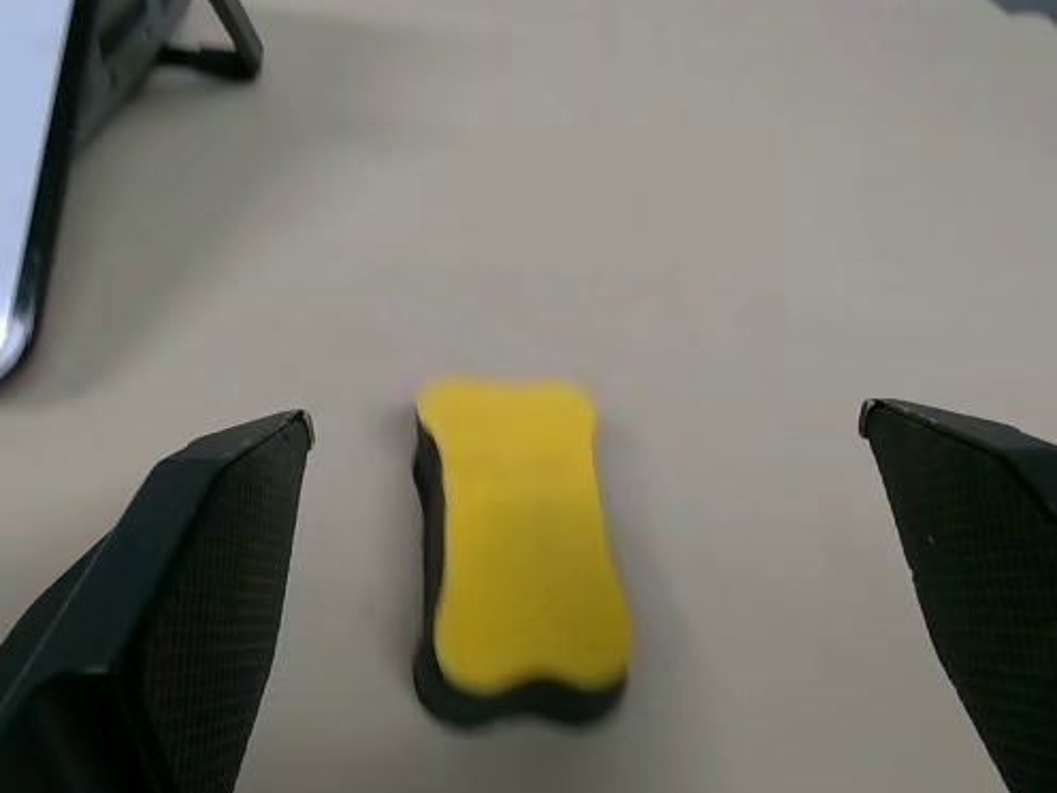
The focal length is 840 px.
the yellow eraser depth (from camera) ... 14.8 centimetres
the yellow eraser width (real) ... 3.5 centimetres
